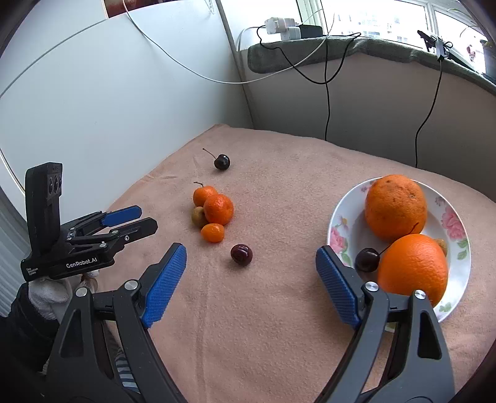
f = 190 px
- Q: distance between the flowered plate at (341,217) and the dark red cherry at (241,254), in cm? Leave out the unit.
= 11.0
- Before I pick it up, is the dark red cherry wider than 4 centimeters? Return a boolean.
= false
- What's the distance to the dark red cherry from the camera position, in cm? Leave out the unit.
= 19.0
